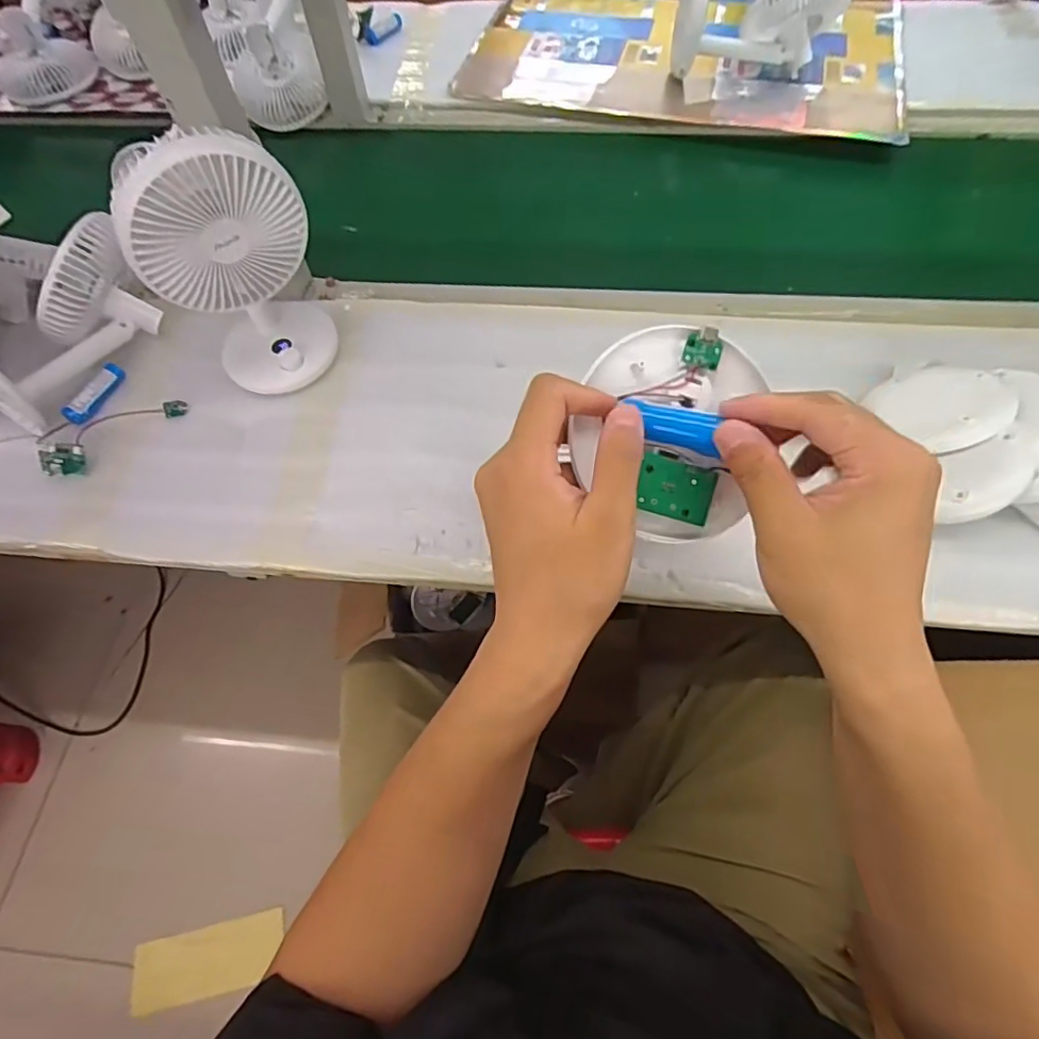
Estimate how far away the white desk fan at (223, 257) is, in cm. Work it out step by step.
Edge pixels: (134, 155), (329, 366)
True span: about 24.0 cm
Span in pixels = sqrt((329 - 134)^2 + (366 - 155)^2) = 287 px
Focal length: about 590 px
Distance from the camera = focal length * true span / span in pixels = 590 * 24.0 / 287 = 49.3 cm
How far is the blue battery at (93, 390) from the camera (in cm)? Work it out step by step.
Edge pixels: (121, 368), (68, 422)
True span: about 7.3 cm
Span in pixels = sqrt((121 - 68)^2 + (422 - 368)^2) = 76 px
Distance from the camera = focal length * true span / span in pixels = 590 * 7.3 / 76 = 56.7 cm
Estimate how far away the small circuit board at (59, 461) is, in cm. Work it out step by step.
Edge pixels: (38, 458), (87, 458)
True span: about 4.4 cm
Span in pixels = 87 - 38 = 49 px
Distance from the camera = focal length * true span / span in pixels = 590 * 4.4 / 49 = 53.0 cm
